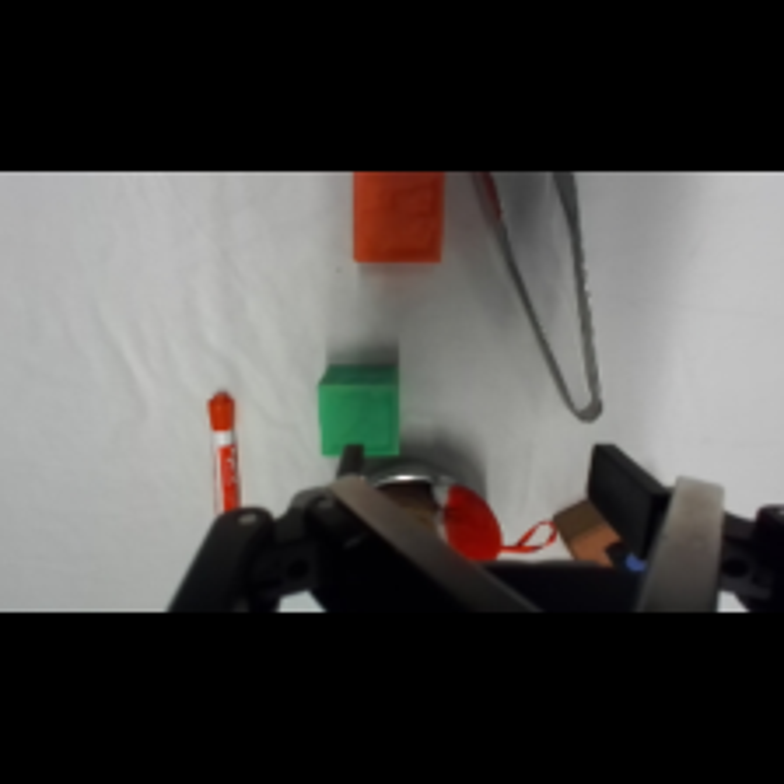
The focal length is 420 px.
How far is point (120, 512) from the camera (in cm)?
37.8
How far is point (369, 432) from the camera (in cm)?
30.2
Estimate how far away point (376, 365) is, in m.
0.340
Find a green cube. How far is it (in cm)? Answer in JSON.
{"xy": [358, 407], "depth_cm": 29.7}
